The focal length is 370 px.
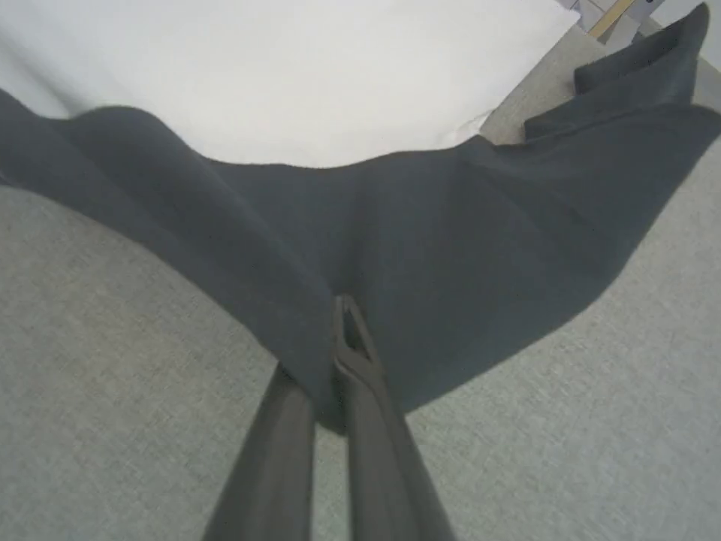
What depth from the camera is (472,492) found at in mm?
144

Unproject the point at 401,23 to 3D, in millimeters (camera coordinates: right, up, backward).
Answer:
(21, 128, -192)

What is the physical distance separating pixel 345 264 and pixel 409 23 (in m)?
0.137

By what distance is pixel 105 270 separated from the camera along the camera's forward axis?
127 millimetres

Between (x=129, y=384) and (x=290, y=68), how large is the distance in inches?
6.00

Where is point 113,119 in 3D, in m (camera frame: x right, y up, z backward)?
(-0.094, 0.058, -0.129)

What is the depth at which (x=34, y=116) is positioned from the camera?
128 mm

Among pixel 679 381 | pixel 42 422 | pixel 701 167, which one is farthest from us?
pixel 701 167

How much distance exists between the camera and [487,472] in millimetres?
147

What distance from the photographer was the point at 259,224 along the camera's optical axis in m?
0.138

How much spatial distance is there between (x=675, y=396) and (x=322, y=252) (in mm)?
171

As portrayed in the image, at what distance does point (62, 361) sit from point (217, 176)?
3.45 inches

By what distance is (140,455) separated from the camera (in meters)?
0.118

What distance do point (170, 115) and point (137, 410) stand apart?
119mm

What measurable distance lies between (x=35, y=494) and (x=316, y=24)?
0.743 feet

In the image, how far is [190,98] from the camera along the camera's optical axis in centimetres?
15.2

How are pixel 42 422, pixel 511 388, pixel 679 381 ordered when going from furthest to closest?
pixel 679 381 → pixel 511 388 → pixel 42 422

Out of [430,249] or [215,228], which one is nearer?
[215,228]

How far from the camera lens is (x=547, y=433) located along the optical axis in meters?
0.157

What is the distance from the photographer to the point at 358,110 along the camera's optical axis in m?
0.174

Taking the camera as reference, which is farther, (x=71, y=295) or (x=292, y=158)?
(x=292, y=158)

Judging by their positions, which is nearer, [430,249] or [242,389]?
[242,389]

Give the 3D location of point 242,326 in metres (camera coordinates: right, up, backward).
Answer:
(-0.045, -0.021, -0.135)
